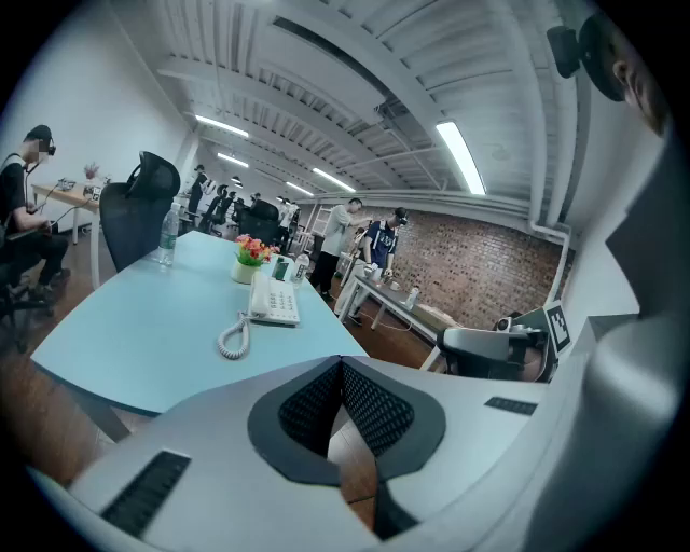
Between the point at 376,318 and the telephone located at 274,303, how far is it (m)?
2.11
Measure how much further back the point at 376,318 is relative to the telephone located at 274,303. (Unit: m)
1.90
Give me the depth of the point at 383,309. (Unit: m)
2.38
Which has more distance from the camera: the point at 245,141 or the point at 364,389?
point at 245,141
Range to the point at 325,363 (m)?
0.09
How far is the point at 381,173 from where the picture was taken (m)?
3.11
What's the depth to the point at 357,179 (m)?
4.35
